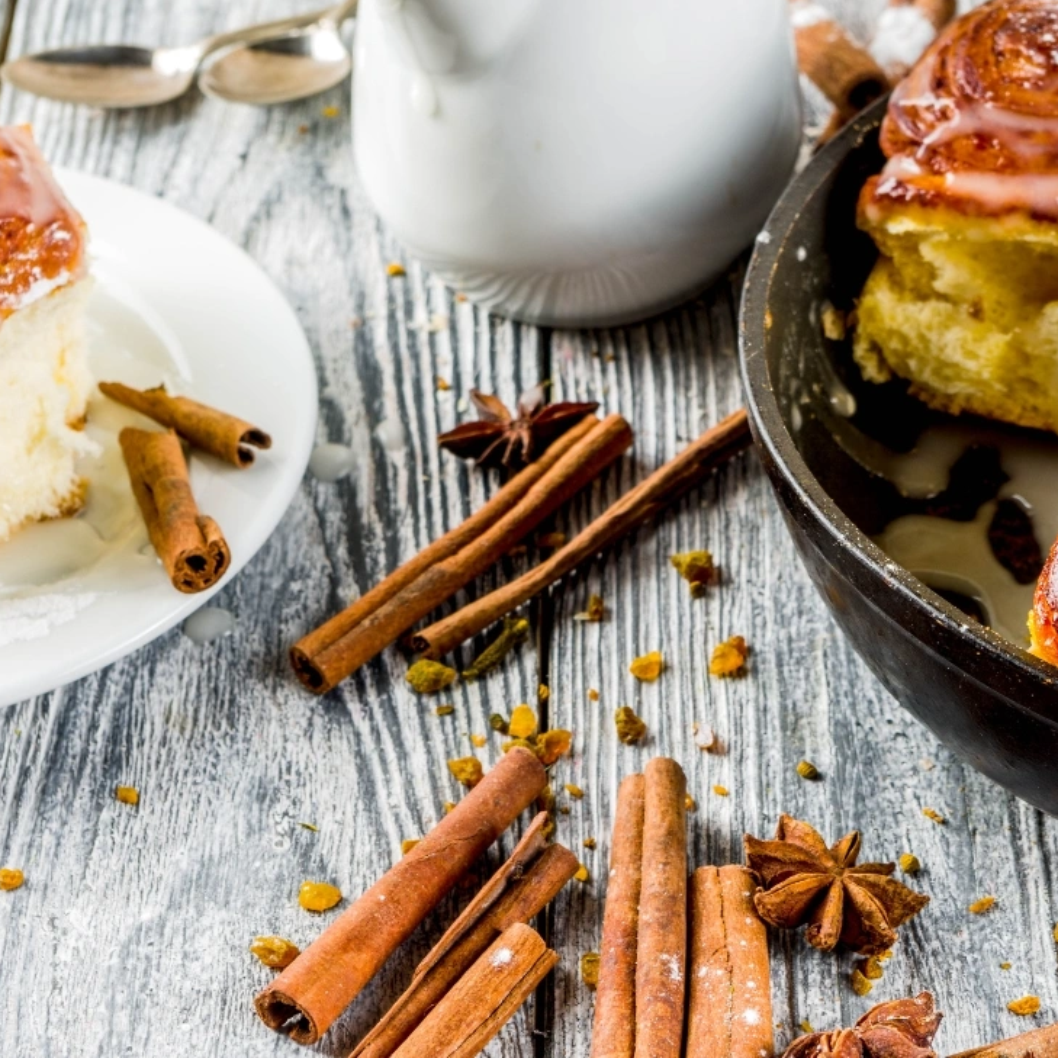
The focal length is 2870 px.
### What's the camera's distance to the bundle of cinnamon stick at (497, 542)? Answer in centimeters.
The bundle of cinnamon stick at (497, 542) sits 52.0 cm from the camera.

